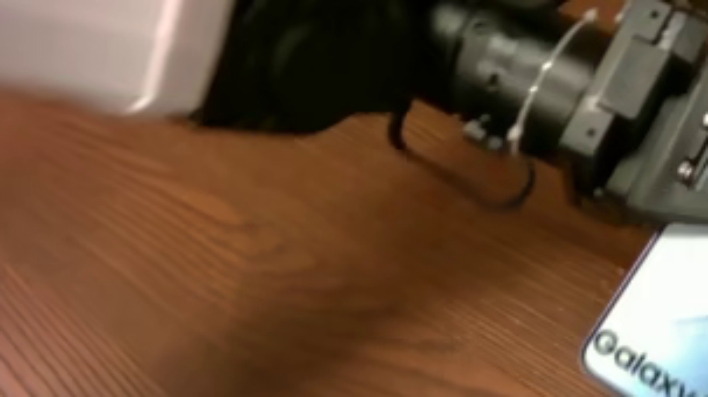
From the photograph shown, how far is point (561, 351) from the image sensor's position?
38.0 cm

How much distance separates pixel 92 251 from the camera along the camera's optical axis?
0.591 metres

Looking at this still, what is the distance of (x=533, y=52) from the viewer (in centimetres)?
26.2

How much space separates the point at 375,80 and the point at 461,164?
203 mm

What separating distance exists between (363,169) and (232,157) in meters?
0.111

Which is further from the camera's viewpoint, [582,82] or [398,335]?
[398,335]

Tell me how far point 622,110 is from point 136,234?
1.361ft

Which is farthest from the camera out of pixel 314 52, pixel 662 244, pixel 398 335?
pixel 398 335

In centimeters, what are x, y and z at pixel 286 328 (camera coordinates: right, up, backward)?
(-4.0, -8.0, -47.3)

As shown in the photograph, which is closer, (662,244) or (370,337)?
(662,244)

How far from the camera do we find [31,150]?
68.6 cm

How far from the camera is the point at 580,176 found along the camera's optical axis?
0.860 feet

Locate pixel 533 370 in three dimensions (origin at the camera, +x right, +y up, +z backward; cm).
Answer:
(9.4, -9.0, -38.3)

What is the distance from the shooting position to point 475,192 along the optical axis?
45.2 cm

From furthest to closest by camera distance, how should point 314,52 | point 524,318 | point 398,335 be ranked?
point 398,335
point 524,318
point 314,52

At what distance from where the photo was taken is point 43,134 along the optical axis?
2.263ft

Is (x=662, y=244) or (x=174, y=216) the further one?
(x=174, y=216)

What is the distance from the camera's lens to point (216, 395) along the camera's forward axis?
0.475 m

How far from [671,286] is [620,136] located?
0.206 feet

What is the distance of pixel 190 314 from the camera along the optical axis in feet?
1.693

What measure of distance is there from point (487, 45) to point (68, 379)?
40.3 cm

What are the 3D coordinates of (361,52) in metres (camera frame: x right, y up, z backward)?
(0.004, 0.049, -0.263)

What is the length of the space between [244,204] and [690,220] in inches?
13.43
